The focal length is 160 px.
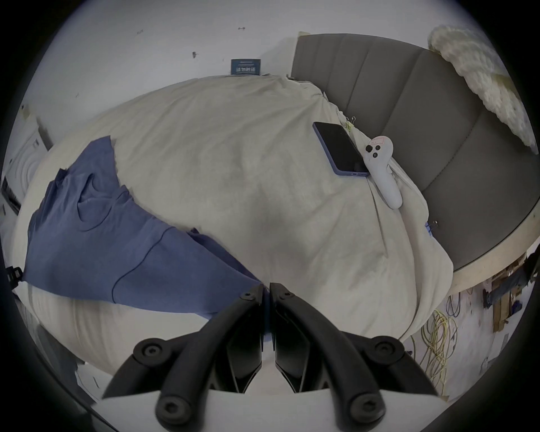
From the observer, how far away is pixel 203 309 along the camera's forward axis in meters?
0.13

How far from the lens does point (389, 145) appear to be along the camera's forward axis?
204 millimetres

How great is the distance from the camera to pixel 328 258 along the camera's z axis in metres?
0.17

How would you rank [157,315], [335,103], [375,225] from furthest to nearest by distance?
[335,103], [375,225], [157,315]

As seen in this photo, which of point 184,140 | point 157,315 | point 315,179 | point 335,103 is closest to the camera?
point 157,315

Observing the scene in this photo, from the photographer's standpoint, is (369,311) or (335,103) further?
(335,103)

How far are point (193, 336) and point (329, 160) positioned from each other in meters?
0.30

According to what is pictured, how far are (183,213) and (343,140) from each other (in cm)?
33.2

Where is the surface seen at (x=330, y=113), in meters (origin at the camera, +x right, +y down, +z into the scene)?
(0.160, -0.272, 0.348)

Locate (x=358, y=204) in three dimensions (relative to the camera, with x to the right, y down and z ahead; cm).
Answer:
(13.5, -1.9, 22.2)

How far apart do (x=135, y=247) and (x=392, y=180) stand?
0.40m

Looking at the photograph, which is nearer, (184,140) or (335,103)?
(184,140)

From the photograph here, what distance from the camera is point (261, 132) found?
287 mm

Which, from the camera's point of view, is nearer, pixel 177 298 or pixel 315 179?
pixel 177 298

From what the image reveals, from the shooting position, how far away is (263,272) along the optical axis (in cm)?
16.2

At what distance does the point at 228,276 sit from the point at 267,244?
0.188 ft

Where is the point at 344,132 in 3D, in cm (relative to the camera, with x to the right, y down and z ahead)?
(17.4, -19.8, 31.6)

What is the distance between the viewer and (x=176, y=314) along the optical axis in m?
0.13

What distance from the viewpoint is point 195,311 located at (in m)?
0.13

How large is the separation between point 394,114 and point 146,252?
485mm

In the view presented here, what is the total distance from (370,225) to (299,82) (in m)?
0.67

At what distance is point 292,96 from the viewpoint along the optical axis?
427 millimetres

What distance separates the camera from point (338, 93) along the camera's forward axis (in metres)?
0.38
